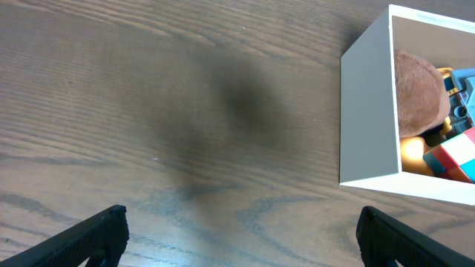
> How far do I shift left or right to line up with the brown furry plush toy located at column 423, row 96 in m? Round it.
Right: 0.19 m.
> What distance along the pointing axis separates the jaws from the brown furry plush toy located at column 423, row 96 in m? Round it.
0.17 m.
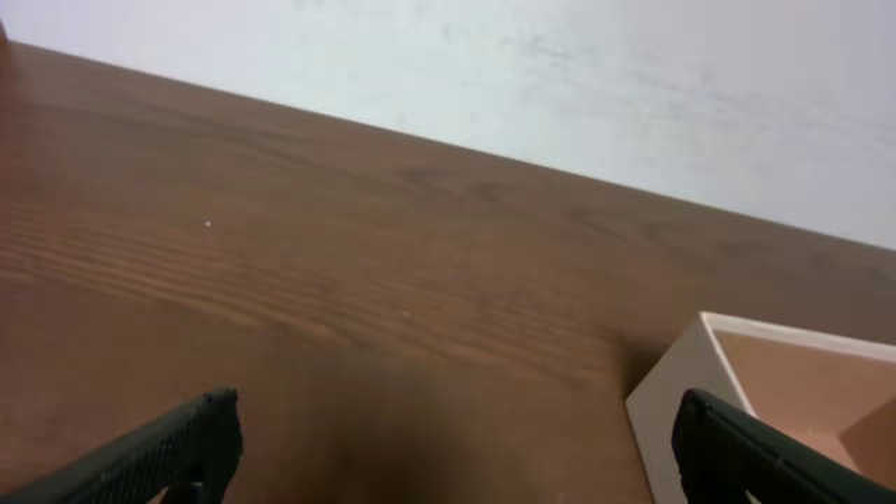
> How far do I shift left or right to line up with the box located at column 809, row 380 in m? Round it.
Right: 0.25 m.
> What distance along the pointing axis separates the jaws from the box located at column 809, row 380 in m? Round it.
0.17 m.
